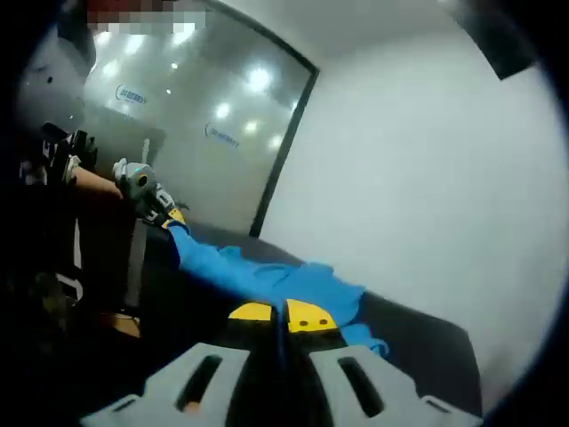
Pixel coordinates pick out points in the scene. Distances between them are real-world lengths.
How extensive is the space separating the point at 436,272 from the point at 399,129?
0.626 metres

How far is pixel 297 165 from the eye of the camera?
45.91 inches

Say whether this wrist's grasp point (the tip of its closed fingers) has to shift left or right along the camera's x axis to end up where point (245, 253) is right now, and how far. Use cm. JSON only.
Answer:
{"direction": "left", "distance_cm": 14.2}

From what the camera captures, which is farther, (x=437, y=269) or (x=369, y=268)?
(x=369, y=268)

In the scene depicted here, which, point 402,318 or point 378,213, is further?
point 378,213

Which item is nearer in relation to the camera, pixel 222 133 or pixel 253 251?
pixel 253 251

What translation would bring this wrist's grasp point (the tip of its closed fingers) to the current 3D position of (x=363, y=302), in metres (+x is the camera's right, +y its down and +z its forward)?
(0.208, 0.192, 0.313)

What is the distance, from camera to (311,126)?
117.4cm

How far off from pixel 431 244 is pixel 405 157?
0.370 meters

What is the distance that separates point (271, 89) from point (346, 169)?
2.790ft

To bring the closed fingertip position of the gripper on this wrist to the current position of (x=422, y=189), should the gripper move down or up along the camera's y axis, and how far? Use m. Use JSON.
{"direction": "up", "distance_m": 0.144}

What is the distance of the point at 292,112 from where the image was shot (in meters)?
1.307

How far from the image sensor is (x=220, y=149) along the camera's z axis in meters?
1.056

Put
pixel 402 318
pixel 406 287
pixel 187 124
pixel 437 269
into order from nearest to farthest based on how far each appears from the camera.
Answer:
pixel 402 318
pixel 437 269
pixel 406 287
pixel 187 124

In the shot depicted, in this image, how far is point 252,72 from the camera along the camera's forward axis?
1.052 metres

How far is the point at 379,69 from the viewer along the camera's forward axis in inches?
32.41

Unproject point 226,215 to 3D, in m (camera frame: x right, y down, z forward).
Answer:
(-0.363, 0.018, 1.164)

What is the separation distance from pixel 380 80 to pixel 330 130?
477 mm

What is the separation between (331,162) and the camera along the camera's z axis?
0.958 meters

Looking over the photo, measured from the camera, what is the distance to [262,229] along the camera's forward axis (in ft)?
4.098

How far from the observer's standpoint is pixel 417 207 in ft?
1.838

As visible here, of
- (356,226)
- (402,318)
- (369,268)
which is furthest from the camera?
(356,226)

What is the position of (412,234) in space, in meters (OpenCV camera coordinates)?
(0.460, 0.077, 0.554)

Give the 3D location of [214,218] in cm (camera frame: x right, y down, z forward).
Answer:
(-42.7, 3.5, 112.2)

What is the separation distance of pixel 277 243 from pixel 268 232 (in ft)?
0.400

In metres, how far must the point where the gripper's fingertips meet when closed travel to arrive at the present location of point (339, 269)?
0.691

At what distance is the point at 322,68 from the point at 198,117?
1184mm
